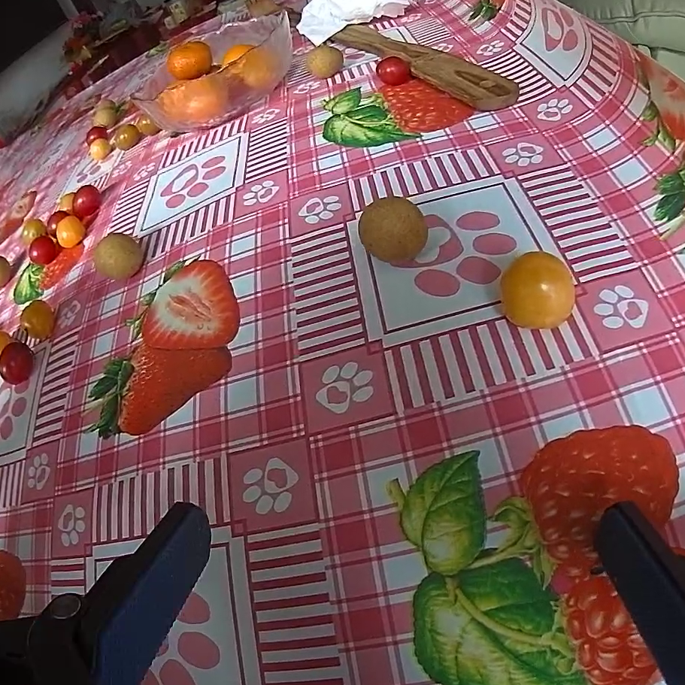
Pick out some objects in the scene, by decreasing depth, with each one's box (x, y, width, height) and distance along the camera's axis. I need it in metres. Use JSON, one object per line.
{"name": "orange fruit", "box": [166, 41, 48, 39], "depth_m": 0.266}
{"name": "red cherry tomato", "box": [72, 184, 29, 36], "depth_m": 0.252}
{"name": "clear plastic bowl", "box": [131, 14, 161, 118], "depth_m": 0.242}
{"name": "red cherry tomato", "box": [28, 235, 31, 30], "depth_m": 0.238}
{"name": "yellow tomato", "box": [56, 215, 29, 34], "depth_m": 0.235}
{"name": "red cherry tomato", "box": [376, 56, 35, 29], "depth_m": 0.234}
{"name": "yellow tomato", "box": [20, 300, 35, 39], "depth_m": 0.196}
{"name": "yellow tomato", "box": [500, 252, 75, 77], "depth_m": 0.133}

